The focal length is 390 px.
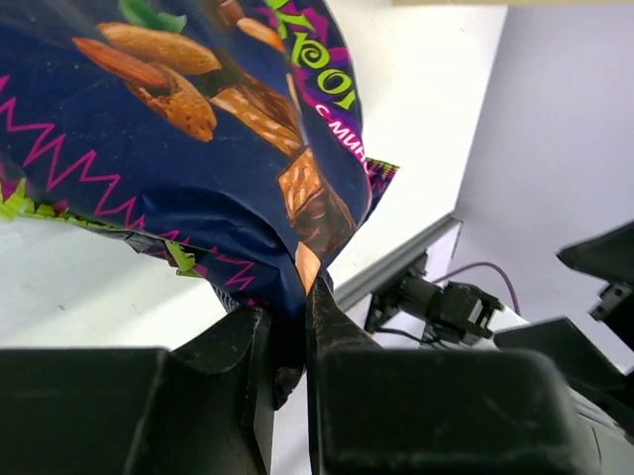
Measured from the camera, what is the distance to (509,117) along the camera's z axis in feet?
2.35

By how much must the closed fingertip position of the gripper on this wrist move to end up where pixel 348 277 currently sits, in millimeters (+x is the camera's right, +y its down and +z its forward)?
(53, 28, 332)

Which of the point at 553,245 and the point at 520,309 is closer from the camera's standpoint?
the point at 553,245

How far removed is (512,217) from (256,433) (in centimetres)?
82.1

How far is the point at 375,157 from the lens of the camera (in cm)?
43.4

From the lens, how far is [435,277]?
832mm

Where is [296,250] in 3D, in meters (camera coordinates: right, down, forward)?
(-0.004, 0.003, 0.114)

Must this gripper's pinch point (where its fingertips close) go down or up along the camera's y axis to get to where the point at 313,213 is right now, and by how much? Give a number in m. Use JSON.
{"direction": "up", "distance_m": 0.026}

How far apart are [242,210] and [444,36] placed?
0.48m

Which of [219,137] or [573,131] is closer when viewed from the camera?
[219,137]

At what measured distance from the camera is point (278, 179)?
0.382 ft

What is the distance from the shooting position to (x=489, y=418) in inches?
1.19

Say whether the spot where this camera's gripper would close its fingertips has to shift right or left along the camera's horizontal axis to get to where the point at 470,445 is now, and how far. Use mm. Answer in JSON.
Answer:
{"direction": "right", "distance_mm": 17}

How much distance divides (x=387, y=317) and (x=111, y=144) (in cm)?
59.7

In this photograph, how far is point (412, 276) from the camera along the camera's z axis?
63.9 centimetres

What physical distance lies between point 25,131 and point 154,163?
0.03 metres

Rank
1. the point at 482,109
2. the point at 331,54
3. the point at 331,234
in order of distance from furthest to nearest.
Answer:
the point at 482,109
the point at 331,54
the point at 331,234

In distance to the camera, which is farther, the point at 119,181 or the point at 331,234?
the point at 331,234

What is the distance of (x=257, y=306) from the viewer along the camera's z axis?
11.0 cm

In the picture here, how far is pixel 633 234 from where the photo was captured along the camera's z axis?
0.22m

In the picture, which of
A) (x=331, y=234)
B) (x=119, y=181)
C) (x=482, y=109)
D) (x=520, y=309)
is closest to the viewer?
(x=119, y=181)

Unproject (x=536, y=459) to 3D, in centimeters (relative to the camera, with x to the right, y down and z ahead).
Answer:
(1.7, 1.6, 2.8)

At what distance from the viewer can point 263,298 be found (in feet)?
0.35

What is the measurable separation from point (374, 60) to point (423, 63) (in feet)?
0.39

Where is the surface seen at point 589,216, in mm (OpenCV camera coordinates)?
(507, -45, 695)

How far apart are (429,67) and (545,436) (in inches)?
20.02

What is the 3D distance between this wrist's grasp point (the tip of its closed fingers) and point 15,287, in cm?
13.8
